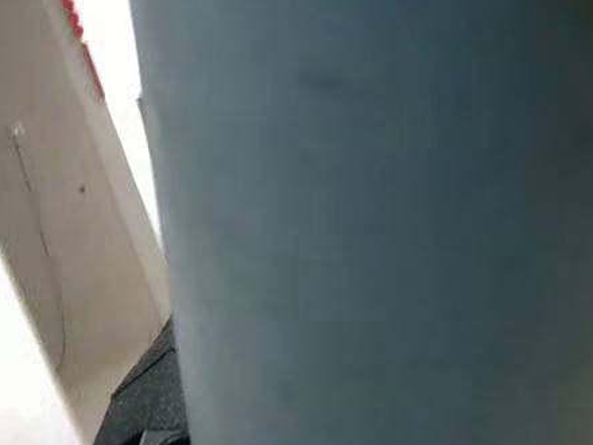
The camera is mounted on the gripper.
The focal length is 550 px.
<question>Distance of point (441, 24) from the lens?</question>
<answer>41 mm</answer>
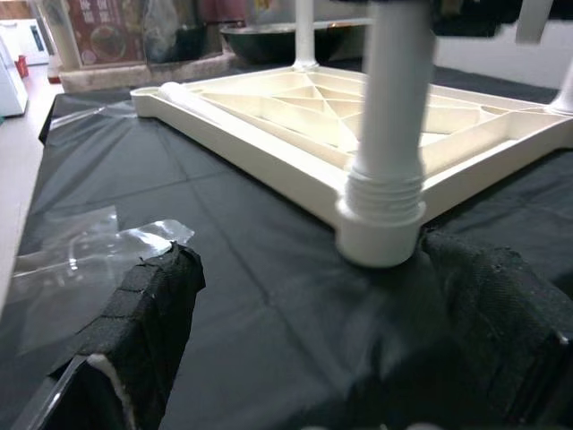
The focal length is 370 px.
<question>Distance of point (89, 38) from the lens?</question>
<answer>987 mm</answer>
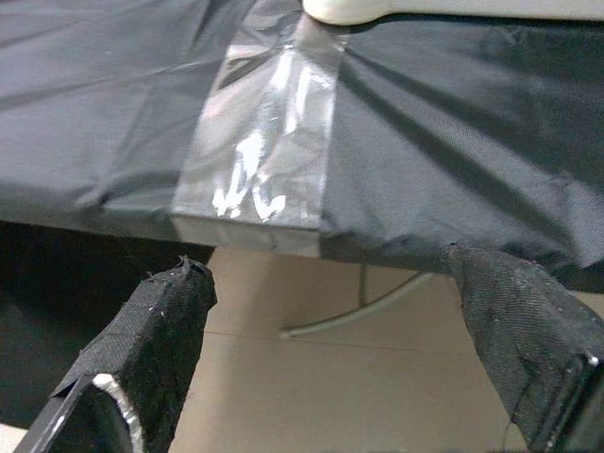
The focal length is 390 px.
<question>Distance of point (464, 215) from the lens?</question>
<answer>153 mm</answer>
